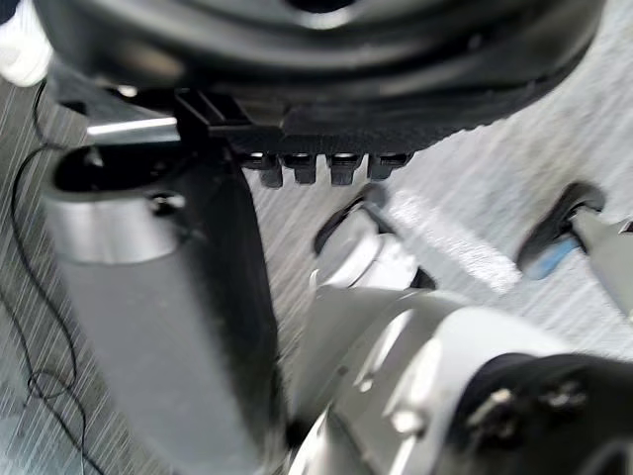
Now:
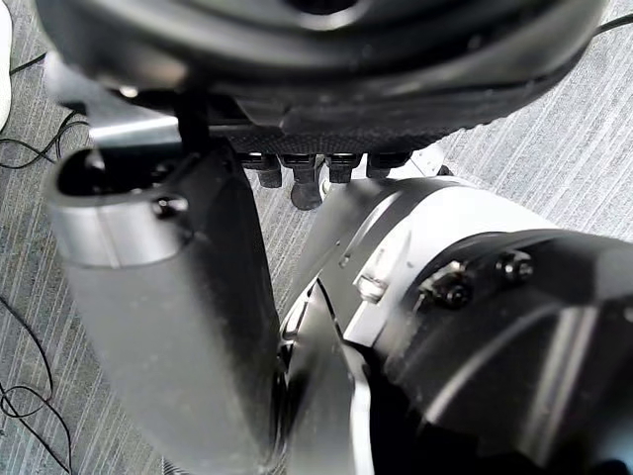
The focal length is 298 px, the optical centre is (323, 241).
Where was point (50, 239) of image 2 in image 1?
hidden
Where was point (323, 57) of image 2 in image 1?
moved
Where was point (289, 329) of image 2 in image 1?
out of view
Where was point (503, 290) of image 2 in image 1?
on the gripper
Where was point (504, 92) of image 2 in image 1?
on the gripper
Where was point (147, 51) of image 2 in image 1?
on the gripper
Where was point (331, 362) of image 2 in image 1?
out of view
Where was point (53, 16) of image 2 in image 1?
on the gripper
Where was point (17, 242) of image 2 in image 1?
hidden
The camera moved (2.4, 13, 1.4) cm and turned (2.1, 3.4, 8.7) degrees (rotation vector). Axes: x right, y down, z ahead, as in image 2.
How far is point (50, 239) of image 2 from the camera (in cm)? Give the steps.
In image 1: hidden, so can't triangulate
Estimated depth ≈ 64.1 cm
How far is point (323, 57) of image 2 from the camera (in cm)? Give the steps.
In image 1: it moved, so can't triangulate
Estimated depth ≈ 4.4 cm
